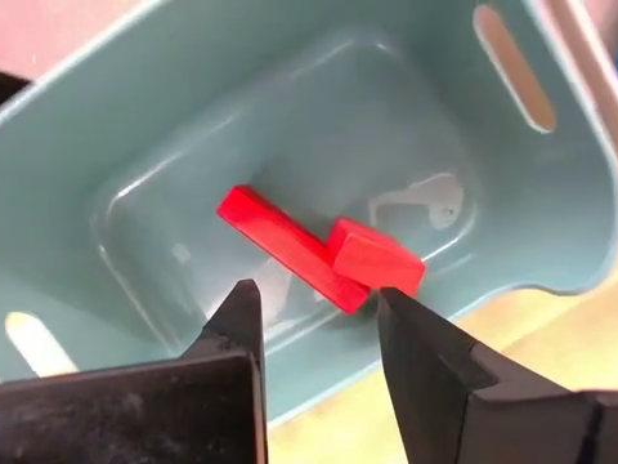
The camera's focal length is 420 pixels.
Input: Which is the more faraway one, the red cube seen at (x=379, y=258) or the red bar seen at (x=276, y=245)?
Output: The red bar is further away.
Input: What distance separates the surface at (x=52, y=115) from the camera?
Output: Approximately 139 mm.
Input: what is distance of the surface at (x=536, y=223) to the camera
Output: Looks like 162 mm.
